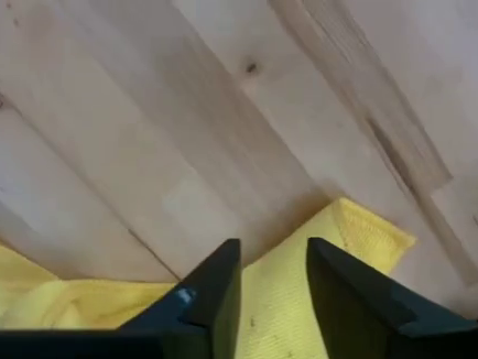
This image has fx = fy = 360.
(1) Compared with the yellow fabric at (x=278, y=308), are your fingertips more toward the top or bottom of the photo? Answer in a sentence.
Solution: The fingertips are closer to the top edge than the yellow fabric at (x=278, y=308).
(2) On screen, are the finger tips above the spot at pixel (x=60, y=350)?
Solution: Yes.
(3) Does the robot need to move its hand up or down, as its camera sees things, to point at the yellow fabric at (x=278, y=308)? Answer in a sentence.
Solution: In the camera picture, the jaws need to travel toward the yellow fabric at (x=278, y=308) by going down.
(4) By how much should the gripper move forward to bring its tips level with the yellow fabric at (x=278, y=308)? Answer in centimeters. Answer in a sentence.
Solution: The yellow fabric at (x=278, y=308) lies ahead of the gripper tips, along the gripper axis, by 4.8cm.
